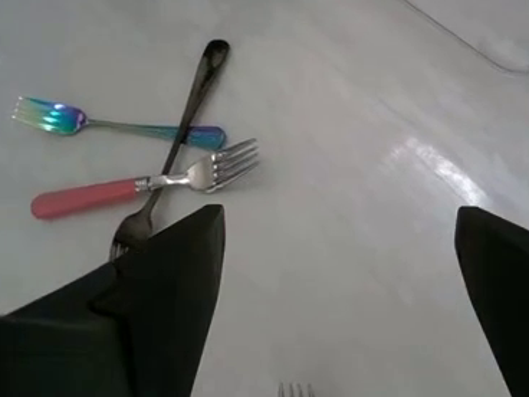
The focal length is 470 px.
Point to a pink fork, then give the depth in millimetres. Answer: (122, 190), 342 mm
